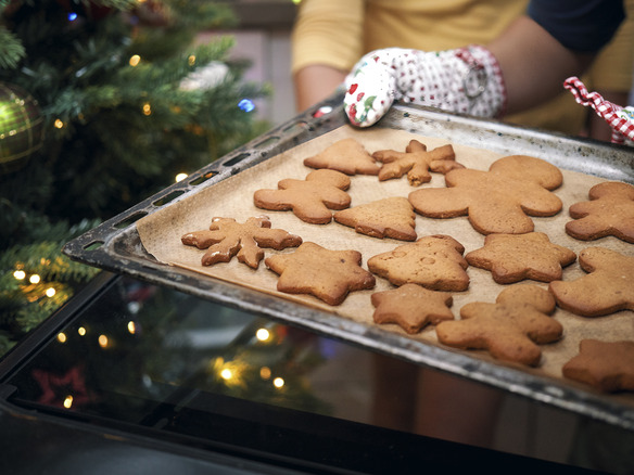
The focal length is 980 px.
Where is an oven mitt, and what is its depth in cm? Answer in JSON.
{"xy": [425, 82], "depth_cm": 89.6}
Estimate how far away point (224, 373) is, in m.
0.68
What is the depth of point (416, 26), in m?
1.08
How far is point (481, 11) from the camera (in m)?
1.07
